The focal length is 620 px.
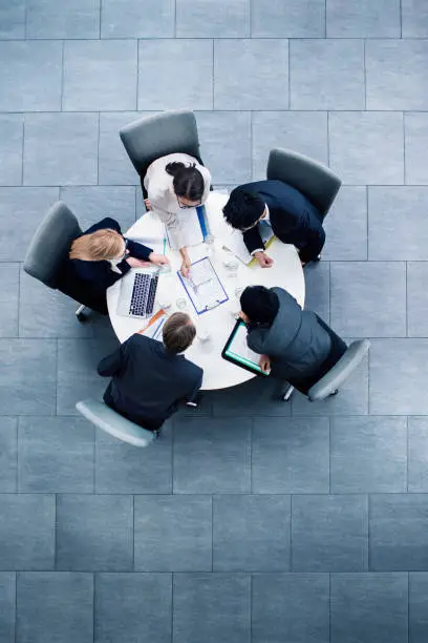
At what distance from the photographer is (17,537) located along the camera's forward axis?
3.72 metres

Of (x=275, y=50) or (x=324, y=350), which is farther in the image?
(x=275, y=50)

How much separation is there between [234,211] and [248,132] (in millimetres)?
1179

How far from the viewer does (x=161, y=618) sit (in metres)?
3.69

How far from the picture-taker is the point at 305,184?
316 cm

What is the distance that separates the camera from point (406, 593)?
3.70 metres

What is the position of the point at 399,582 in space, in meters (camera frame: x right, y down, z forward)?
(1.11, 1.56, 3.70)

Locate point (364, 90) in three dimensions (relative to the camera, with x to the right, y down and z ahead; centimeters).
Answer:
(93, -143, 383)

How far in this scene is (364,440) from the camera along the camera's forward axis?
370cm

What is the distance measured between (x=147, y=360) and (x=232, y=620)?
5.99 ft

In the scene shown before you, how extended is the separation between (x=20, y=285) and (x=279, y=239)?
1.69 metres

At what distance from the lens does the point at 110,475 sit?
371 centimetres

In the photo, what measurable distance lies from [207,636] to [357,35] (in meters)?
3.77

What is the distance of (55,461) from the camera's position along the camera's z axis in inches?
146

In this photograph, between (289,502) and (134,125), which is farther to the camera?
(289,502)

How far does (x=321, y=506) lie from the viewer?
3691 millimetres

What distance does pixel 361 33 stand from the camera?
12.6 ft

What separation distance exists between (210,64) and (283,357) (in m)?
1.99

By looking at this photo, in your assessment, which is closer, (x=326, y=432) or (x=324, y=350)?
(x=324, y=350)

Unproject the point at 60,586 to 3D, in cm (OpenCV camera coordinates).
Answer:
(-93, 159, 371)

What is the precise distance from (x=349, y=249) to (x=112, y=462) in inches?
76.1
